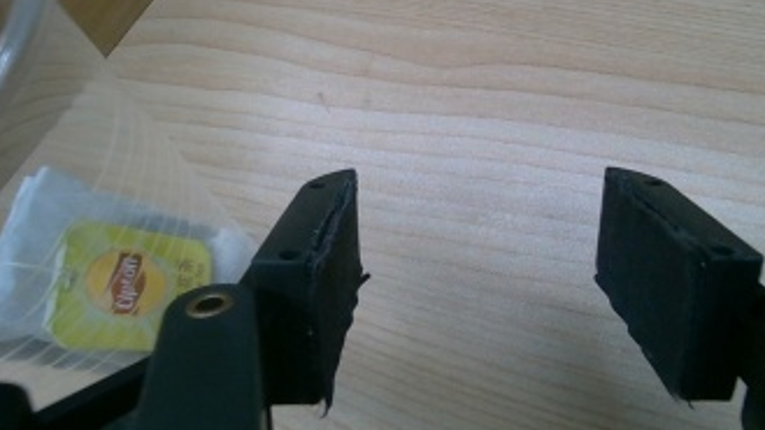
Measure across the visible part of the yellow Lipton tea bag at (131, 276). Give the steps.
Actual size: about 2.7 cm
Endpoints: (119, 347), (140, 230)
Apparent size = sqrt((140 - 119)^2 + (347 - 230)^2) = 119 px
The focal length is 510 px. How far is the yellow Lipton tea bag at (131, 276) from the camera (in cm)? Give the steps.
Depth = focal length * actual size / apparent size = 510 * 2.7 / 119 = 11.6 cm
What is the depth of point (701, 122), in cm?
14.7
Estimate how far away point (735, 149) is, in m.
0.141
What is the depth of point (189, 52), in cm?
18.9
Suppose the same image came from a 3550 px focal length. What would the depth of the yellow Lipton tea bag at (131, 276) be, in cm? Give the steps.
Depth = focal length * actual size / apparent size = 3550 * 2.7 / 119 = 80.5 cm
